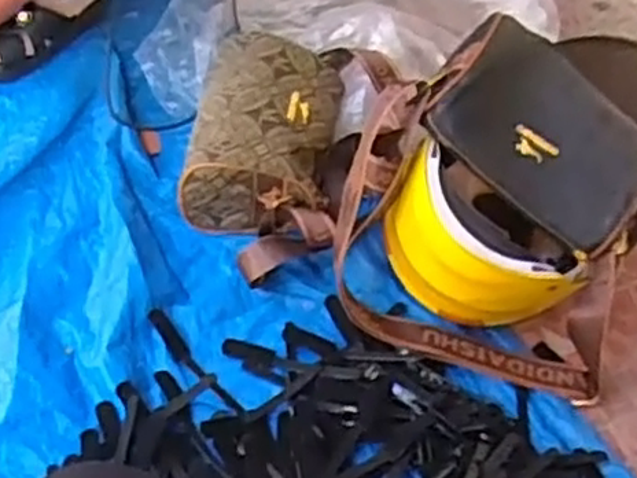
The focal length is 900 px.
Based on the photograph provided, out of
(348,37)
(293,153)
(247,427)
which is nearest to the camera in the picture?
(247,427)

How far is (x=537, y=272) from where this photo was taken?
821mm

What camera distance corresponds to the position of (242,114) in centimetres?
95.4

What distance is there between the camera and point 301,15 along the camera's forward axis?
121.3cm

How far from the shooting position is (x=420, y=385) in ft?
2.853

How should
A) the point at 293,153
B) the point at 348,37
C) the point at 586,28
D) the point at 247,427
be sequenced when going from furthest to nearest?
the point at 586,28, the point at 348,37, the point at 293,153, the point at 247,427

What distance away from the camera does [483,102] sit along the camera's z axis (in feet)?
2.881

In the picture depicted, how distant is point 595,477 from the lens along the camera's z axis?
2.772 ft

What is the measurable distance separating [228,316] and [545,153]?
35.5cm

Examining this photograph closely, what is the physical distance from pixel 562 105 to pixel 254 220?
33.2 cm

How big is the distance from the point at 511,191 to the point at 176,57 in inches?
19.26

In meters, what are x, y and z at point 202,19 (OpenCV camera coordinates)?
(-0.151, -0.285, 1.166)

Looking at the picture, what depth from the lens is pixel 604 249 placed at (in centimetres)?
84.7

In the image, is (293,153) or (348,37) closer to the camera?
(293,153)

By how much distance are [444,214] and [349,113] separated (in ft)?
0.913

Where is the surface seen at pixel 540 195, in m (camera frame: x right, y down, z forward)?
(0.209, -0.041, 0.859)

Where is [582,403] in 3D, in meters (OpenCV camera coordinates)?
(0.262, 0.163, 0.905)

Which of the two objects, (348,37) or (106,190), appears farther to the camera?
(348,37)

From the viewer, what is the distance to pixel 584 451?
2.800 feet

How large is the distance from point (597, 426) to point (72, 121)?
687mm

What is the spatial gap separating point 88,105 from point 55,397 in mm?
409

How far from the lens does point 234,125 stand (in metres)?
0.946

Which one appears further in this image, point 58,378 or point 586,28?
point 586,28
